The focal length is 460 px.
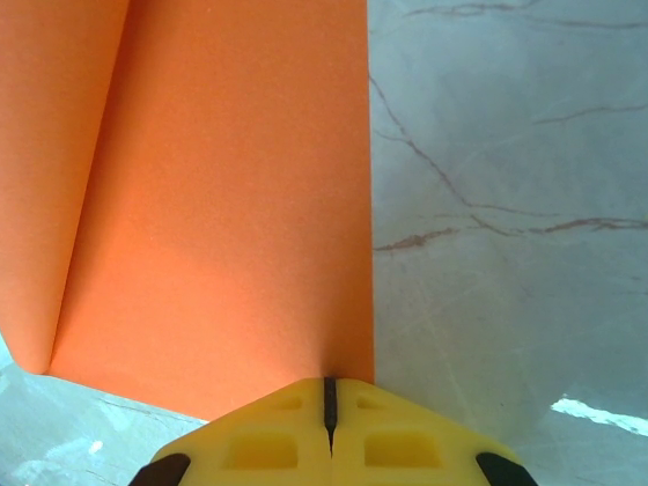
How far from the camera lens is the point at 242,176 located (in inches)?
2.92

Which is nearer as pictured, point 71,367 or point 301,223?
point 301,223

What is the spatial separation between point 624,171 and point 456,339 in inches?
1.37

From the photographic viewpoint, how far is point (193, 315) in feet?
0.33

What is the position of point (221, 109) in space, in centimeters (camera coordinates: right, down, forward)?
(-1.6, -2.0, 6.9)

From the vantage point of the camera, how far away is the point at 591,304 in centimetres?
6.0

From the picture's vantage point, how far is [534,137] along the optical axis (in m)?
0.05

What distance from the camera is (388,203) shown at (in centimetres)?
6.6

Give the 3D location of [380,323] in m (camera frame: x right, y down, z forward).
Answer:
(0.010, 0.014, 0.078)

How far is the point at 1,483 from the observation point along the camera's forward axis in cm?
31.8

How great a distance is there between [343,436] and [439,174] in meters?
0.04

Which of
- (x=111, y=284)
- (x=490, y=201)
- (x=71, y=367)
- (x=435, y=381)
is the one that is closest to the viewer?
(x=490, y=201)

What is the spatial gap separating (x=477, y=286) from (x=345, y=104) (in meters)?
0.03

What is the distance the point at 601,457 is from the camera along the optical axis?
2.83 inches

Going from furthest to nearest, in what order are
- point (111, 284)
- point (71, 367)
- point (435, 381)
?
point (71, 367) → point (111, 284) → point (435, 381)

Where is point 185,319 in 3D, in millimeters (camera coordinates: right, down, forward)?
(-31, 17, 103)

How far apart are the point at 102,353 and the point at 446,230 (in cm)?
11.0

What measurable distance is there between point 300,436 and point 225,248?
0.04 m

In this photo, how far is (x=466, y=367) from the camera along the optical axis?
75 millimetres

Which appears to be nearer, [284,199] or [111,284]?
[284,199]

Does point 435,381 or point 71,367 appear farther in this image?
point 71,367

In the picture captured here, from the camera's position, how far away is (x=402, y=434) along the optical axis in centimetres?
7.1

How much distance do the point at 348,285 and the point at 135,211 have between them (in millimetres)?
46
